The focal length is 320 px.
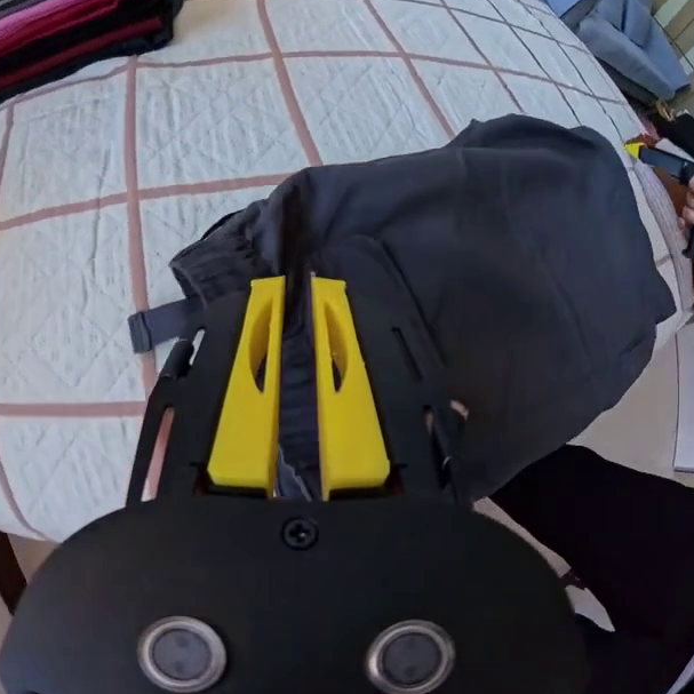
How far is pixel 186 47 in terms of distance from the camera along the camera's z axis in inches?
8.62

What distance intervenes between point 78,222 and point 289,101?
0.748ft

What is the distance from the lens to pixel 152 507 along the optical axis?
50 mm

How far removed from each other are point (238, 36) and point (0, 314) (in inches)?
15.27

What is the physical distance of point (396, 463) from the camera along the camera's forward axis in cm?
7.2

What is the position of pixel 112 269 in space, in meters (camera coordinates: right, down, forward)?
(-0.175, -0.053, 0.194)

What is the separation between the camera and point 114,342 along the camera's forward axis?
0.628 ft

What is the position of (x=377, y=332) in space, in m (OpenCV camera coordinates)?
(0.009, -0.004, 0.099)

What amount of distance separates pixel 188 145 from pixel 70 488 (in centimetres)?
30.6

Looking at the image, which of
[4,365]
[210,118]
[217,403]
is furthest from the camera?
[210,118]

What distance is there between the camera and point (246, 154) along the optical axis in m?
0.23

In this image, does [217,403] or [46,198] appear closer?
[217,403]

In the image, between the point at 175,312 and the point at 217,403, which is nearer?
the point at 217,403

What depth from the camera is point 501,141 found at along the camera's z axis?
0.877 feet

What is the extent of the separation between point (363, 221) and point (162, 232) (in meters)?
0.15

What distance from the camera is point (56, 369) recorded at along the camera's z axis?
177mm

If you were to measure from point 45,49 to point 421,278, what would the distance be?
17.74 inches

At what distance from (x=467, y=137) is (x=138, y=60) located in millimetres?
363

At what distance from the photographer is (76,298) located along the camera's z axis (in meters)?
0.18

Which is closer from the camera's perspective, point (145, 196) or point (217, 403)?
point (217, 403)

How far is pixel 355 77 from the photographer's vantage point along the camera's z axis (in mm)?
268

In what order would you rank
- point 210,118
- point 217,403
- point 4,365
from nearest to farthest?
point 217,403
point 4,365
point 210,118

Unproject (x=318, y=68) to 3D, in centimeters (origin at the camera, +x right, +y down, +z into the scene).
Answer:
(-1.8, -29.4, 25.8)
